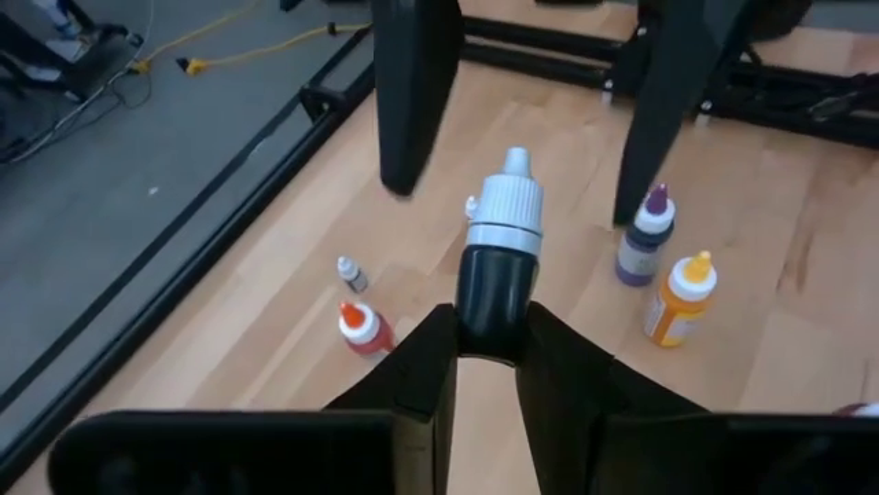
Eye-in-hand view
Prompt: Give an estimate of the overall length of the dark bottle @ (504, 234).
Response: 0.050m

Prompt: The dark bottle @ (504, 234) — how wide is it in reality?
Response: 0.017m

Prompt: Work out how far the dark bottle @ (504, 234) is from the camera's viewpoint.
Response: 0.102m

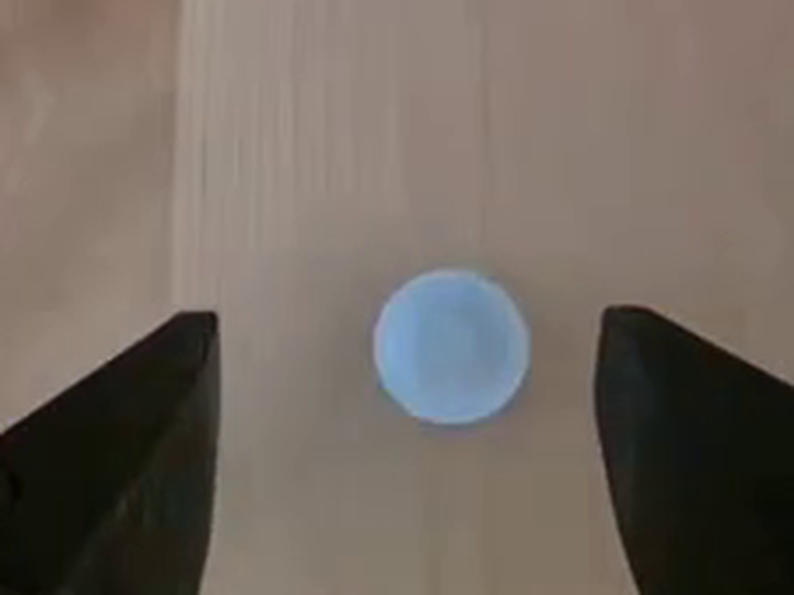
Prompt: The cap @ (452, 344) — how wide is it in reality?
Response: 0.017m

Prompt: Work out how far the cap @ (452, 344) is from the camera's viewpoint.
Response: 0.125m

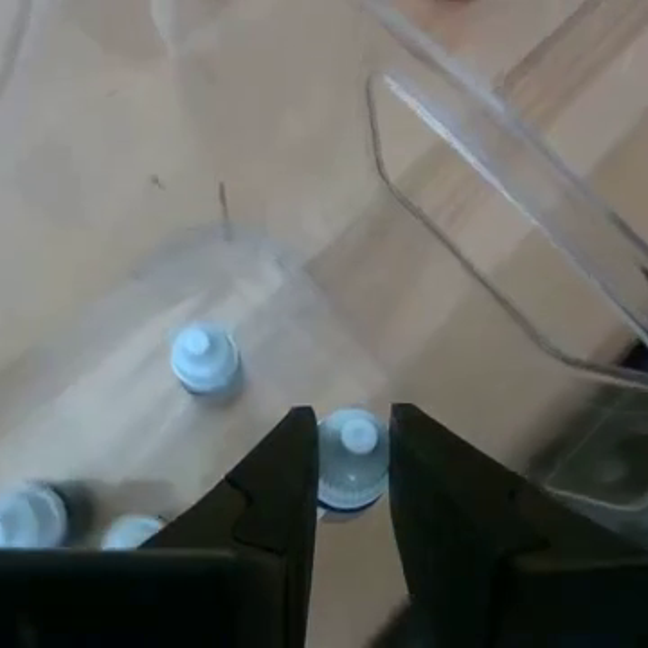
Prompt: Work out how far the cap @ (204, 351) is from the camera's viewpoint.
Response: 0.149m

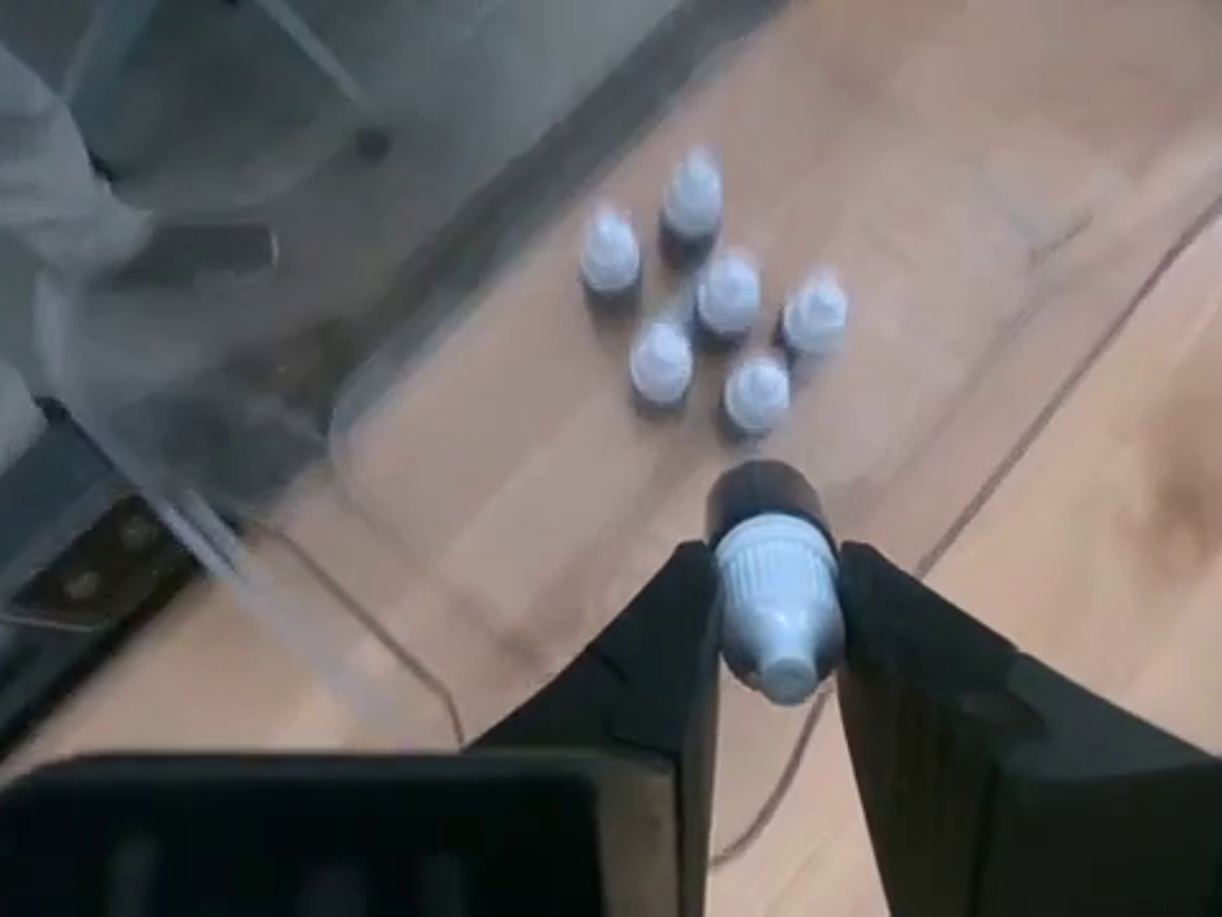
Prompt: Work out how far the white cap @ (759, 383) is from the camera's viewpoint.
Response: 0.228m

